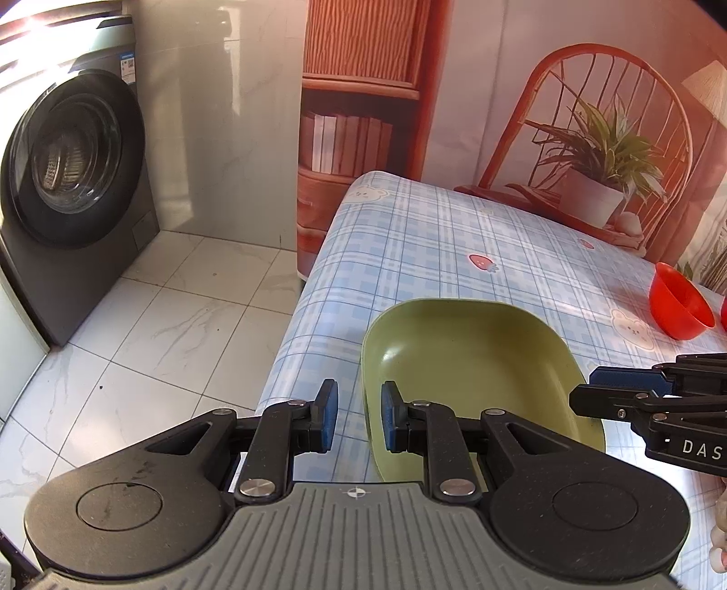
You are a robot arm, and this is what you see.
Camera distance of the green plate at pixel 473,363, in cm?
It's 19.4cm away.
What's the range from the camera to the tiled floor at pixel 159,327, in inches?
Looks like 33.4in.
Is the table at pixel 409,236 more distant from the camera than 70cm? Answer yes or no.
No.
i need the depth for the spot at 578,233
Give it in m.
About 0.431m.
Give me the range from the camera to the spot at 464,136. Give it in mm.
It's about 476mm away.
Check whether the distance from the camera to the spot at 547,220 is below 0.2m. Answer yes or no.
No.
